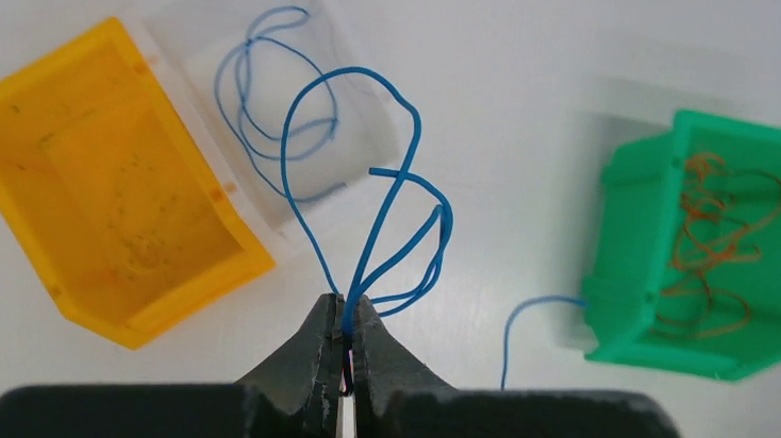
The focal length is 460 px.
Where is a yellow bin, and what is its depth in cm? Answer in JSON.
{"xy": [139, 242], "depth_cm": 34.3}
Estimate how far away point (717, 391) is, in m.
0.374
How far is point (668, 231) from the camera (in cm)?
28.9
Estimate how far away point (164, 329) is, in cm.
31.9
